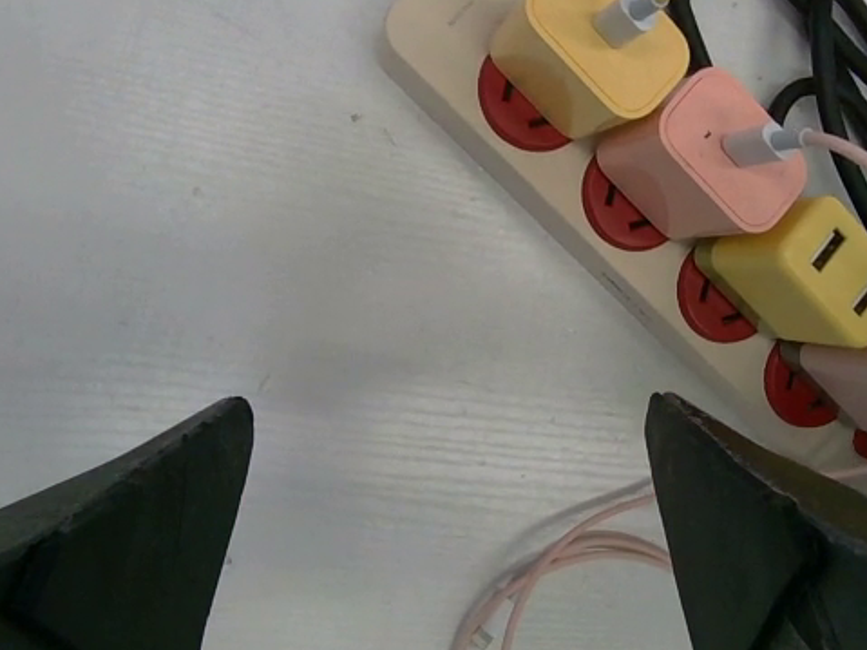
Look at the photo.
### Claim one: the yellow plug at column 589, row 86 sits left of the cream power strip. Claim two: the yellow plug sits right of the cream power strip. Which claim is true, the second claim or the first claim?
The second claim.

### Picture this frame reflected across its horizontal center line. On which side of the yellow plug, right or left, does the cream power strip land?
Left.

